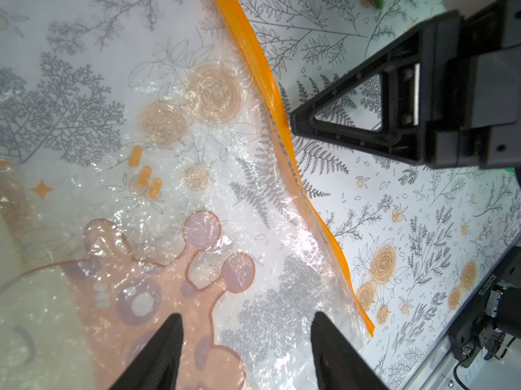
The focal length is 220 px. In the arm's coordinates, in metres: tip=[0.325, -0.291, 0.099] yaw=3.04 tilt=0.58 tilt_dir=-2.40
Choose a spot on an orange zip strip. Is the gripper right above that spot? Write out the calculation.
Orange zip strip: pixel (239, 26)
Going straight down, the gripper lands at: (202, 263)
Offset right in the image ~ 0.026 m
Offset up in the image ~ 0.161 m
Image right, in the arm's axes = (cos(yaw), sin(yaw)) = (cos(3.04), sin(3.04)) = (-0.995, 0.101)
Image up, in the arm's axes = (-sin(yaw), cos(yaw)) = (-0.101, -0.995)
Move = offset right * image right + offset up * image up = 0.026 * (-0.995, 0.101) + 0.161 * (-0.101, -0.995) = (-0.042, -0.158) m
New position = tip + move = (0.325, -0.291) + (-0.042, -0.158) = (0.283, -0.449) m
Distance to move = sqrt((-0.042)**2 + (-0.158)**2) = 0.163 m
Lined up (within 0.02 m)? 0.163 >= 0.02, so no
